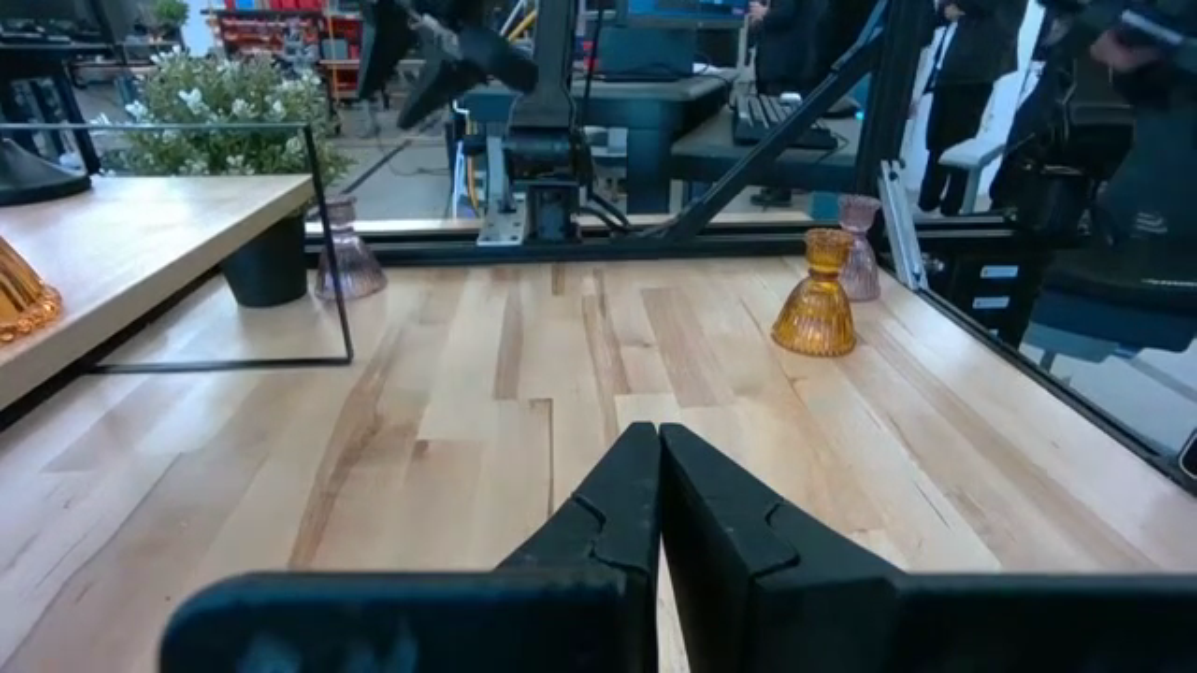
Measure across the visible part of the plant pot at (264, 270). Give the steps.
Physical size ≈ 7.5 cm
Edges: (230, 288), (304, 252)
Size in the image = sqrt((304 - 230)^2 + (288 - 252)^2) = 82 px
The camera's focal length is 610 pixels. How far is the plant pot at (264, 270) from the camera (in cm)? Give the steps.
Distance from the camera = focal length * physical size / size in the image = 610 * 7.5 / 82 = 55.8 cm
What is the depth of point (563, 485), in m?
0.354
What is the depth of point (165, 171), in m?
0.470
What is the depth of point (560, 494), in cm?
34.7
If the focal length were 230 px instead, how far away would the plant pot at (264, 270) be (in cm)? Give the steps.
Distance from the camera = focal length * physical size / size in the image = 230 * 7.5 / 82 = 21.0 cm
